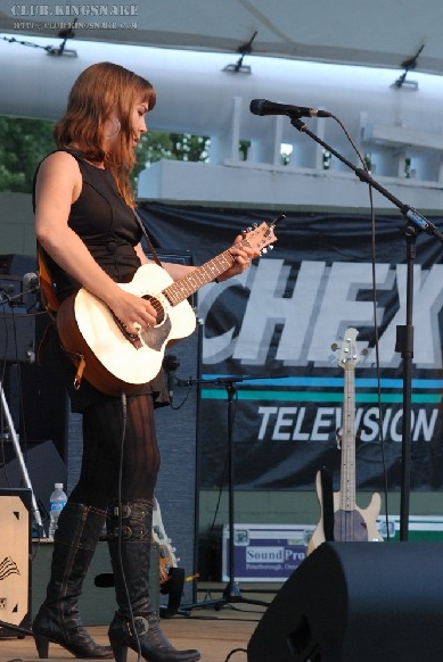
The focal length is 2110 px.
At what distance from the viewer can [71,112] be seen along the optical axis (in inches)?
251

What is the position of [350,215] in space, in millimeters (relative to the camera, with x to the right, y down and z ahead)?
(779, -700, 12769)

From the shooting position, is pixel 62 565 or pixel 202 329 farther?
pixel 202 329

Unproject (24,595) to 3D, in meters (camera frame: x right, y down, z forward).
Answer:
(-0.78, 1.05, 8.38)

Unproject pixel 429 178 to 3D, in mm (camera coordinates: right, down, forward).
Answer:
(1393, -1024, 14094)

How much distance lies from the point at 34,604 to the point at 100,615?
0.32 m

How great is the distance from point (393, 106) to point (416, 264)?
1.59 metres

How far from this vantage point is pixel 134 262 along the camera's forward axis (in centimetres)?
652

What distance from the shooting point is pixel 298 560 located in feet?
40.7

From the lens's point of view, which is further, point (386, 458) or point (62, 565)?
point (386, 458)

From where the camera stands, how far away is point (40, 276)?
6.36 metres

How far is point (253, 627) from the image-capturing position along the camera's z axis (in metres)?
9.73

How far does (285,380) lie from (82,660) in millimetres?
6164

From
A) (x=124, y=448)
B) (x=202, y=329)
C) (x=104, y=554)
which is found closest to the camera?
(x=124, y=448)

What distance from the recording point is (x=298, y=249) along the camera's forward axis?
41.6ft

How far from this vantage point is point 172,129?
14.1 meters

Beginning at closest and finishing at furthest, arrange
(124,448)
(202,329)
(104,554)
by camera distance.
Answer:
1. (124,448)
2. (104,554)
3. (202,329)

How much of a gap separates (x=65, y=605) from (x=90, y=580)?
9.59 feet

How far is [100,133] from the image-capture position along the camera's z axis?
20.8 feet

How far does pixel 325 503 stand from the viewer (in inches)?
409

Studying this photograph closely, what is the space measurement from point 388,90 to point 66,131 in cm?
781

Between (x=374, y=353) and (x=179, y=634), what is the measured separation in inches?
154

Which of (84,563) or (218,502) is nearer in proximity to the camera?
(84,563)
